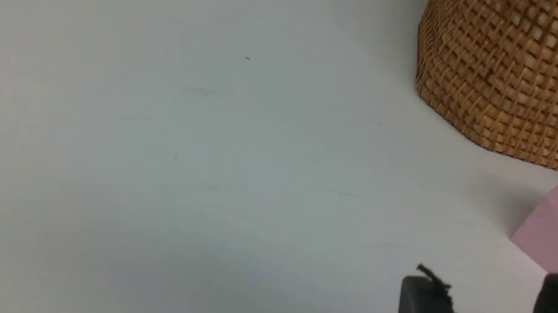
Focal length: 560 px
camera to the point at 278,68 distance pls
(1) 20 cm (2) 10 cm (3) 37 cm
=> (3)
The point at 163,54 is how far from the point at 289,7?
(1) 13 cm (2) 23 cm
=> (1)
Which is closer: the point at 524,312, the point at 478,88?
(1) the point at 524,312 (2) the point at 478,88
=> (1)
